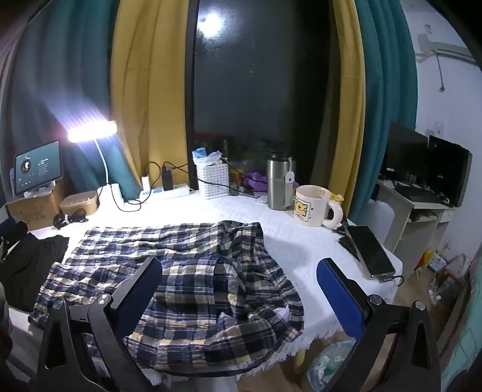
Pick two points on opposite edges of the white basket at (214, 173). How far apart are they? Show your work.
Real span ≈ 11.0 cm
Edge pixels: (212, 165), (215, 197)
Span in the image = √((215 − 212)² + (197 − 165)²) = 32 px
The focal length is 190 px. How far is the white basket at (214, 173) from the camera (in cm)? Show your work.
Distance = focal length × real span / span in the image = 190 × 11.0 / 32 = 65.3 cm
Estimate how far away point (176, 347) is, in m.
0.167
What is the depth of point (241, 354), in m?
0.159
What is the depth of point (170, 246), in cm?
36.0
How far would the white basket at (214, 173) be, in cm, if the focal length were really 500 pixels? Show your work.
Distance = focal length × real span / span in the image = 500 × 11.0 / 32 = 171.9 cm
